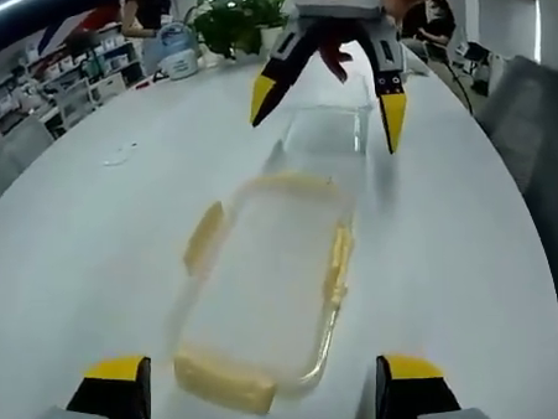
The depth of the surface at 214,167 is 30.4 centimetres.
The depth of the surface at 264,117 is 23.9 centimetres.
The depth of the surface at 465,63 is 335.9 centimetres.
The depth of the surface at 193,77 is 75.3 centimetres.
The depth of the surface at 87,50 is 248.3 centimetres.
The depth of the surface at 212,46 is 72.3 centimetres.
